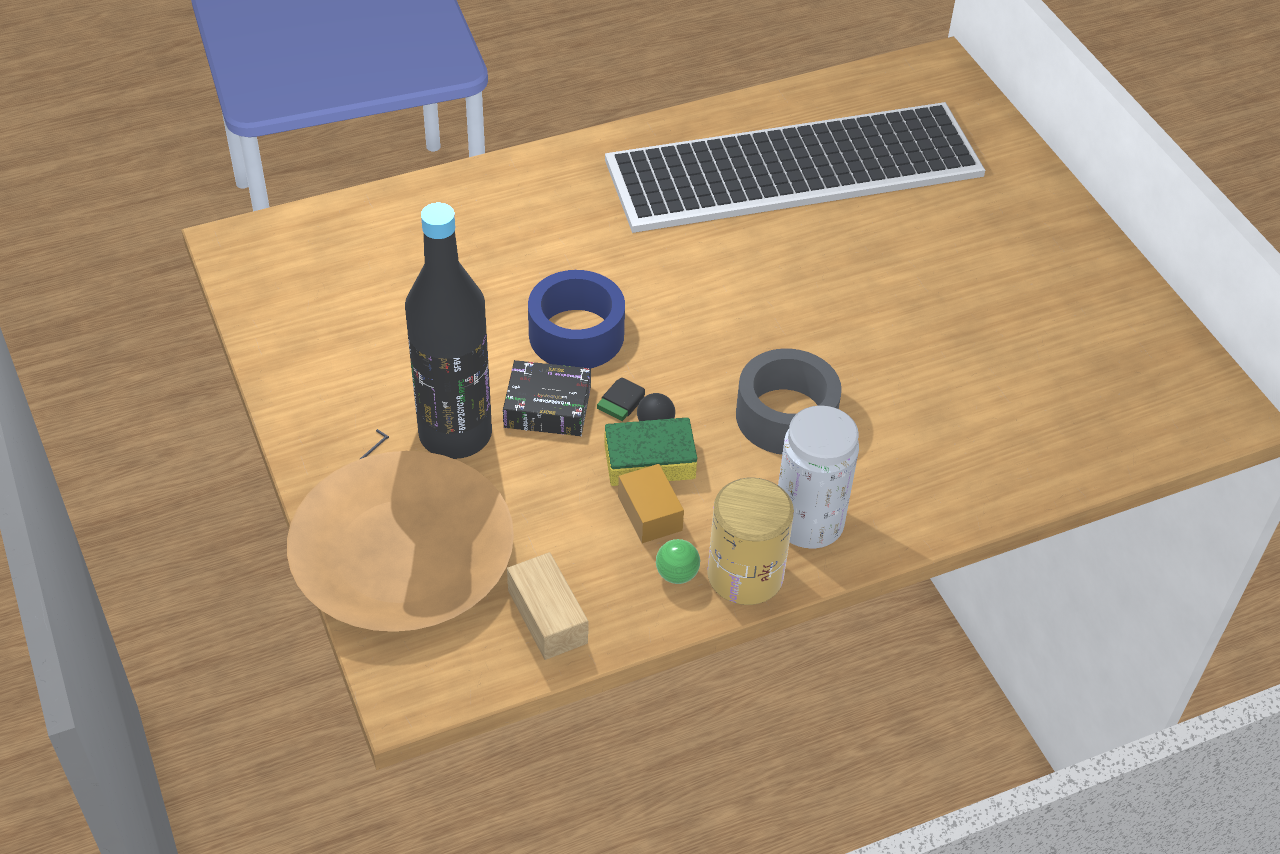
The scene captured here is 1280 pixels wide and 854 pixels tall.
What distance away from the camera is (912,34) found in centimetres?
375.5

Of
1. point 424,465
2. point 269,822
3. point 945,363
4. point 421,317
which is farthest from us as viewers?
point 269,822

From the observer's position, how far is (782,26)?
148.07 inches

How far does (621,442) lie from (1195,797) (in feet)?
2.15

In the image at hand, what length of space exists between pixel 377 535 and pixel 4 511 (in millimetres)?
368

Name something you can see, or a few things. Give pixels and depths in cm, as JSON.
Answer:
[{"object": "can", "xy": [749, 540], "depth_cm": 158.0}, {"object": "block", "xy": [547, 605], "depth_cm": 160.8}]

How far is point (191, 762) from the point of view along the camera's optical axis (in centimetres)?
255.7

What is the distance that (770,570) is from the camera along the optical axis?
1622 mm

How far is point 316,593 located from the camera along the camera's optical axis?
1.63 m

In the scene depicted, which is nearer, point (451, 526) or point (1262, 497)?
point (451, 526)

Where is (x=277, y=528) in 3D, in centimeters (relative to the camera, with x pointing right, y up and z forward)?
(-59.3, -16.6, 284.1)

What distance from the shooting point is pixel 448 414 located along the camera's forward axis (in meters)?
1.72

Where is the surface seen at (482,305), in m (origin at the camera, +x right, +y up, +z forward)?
(-0.149, 0.115, 1.647)

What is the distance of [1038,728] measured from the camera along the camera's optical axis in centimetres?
259.7

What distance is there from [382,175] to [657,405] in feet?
5.85

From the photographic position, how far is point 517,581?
1.62 m

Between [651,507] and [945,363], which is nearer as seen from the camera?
[651,507]

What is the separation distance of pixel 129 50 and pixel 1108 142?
2.35m
